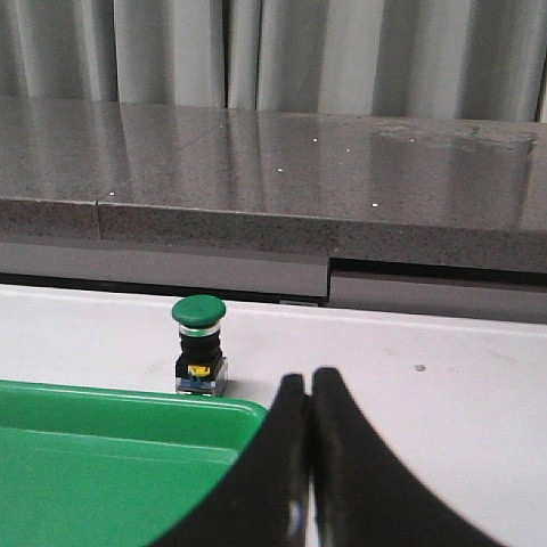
<question>If this photo were rotated a quarter turn clockwise, which part would the green tray seen at <51, 464> end up in, bottom or top?</question>
<answer>top</answer>
<question>In the camera view, which side of the green button seen at <201, 310>, left or right, faces away from the gripper?</question>
<answer>left</answer>
